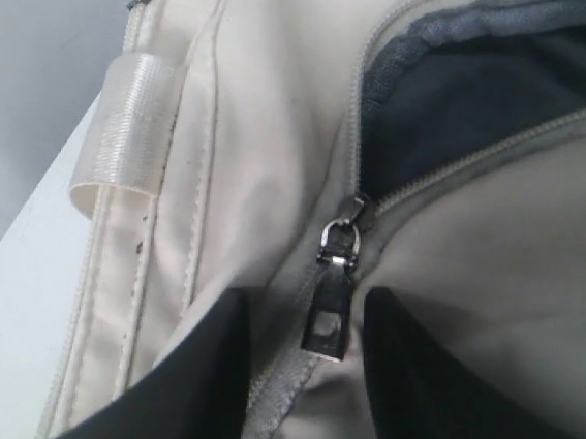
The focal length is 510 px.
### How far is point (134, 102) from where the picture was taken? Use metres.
0.127

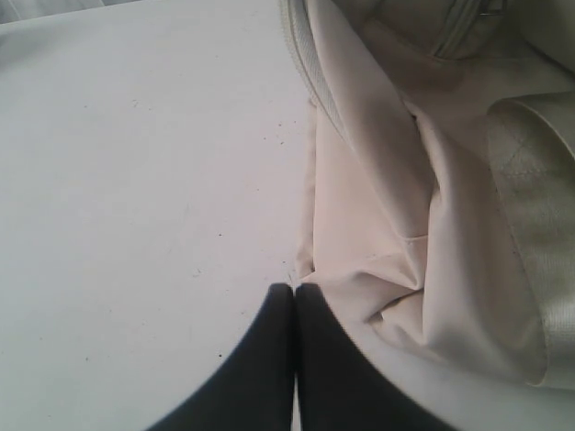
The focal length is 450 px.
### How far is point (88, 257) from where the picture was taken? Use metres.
0.325

